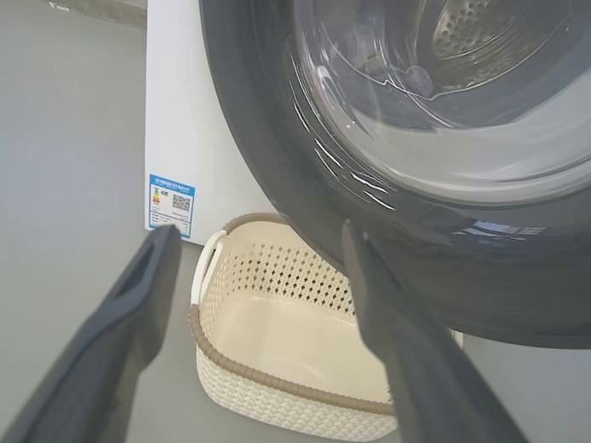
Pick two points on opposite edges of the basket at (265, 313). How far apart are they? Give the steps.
True span ~ 23.8 cm
Edges: (228, 223), (316, 436)
Span in pixels = sqrt((316 - 228)**2 + (436 - 223)**2) = 230 px
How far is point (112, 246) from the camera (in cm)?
59.0
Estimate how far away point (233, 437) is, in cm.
43.4
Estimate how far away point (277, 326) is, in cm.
55.5
